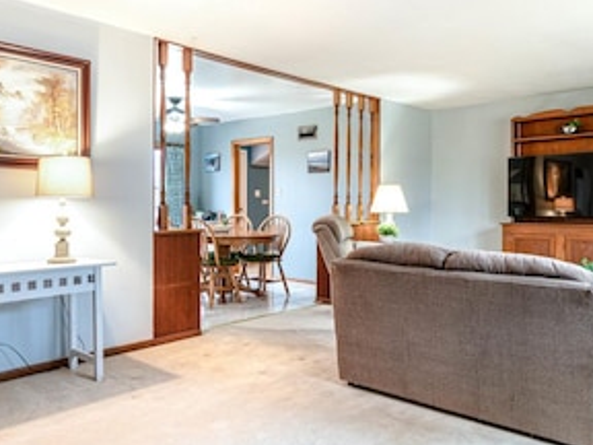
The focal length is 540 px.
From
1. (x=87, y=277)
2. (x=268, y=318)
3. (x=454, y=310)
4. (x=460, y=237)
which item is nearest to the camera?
(x=454, y=310)

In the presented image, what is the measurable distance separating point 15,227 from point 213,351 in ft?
5.35

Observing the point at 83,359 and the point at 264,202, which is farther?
the point at 264,202

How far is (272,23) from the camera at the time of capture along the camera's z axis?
12.5 ft

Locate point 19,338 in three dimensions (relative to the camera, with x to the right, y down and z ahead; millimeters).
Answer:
(-1785, 740, 3427)

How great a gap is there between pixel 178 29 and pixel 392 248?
2.30 metres

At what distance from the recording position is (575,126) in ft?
20.4

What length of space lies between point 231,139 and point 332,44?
4566 mm

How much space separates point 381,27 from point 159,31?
166 centimetres

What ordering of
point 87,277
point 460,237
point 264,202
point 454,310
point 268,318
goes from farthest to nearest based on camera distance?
point 264,202 → point 460,237 → point 268,318 → point 87,277 → point 454,310

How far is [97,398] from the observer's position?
10.0 feet

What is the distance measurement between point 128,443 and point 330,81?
4.27 meters

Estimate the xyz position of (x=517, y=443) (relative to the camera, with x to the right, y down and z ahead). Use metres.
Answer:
(1.00, 1.00, 2.53)

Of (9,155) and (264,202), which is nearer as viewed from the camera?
(9,155)

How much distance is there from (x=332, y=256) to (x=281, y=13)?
220cm

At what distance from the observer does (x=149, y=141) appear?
161 inches

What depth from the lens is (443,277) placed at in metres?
2.73

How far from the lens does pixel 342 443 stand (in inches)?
98.4

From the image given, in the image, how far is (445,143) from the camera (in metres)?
7.36

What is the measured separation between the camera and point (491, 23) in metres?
3.85

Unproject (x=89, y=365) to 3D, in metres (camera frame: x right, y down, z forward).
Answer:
(-1.41, 0.96, 3.65)

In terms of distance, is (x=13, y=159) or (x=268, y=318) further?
(x=268, y=318)

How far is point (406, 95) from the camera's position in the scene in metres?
6.50
